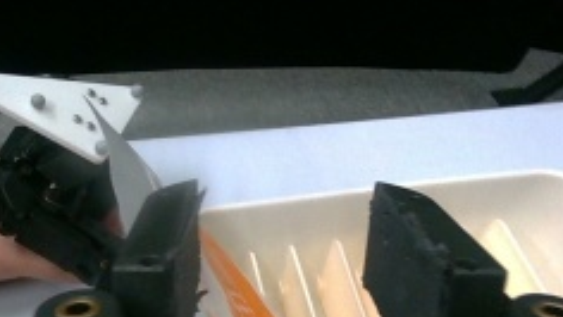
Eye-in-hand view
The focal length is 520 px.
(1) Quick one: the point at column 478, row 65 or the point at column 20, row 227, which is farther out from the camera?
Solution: the point at column 478, row 65
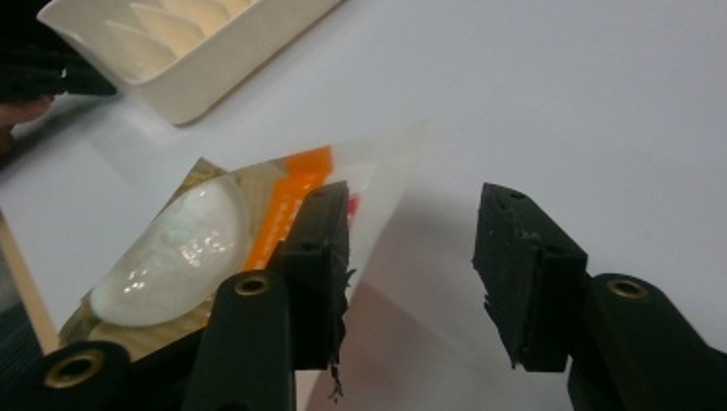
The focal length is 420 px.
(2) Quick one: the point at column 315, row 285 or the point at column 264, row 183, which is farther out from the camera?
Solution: the point at column 264, row 183
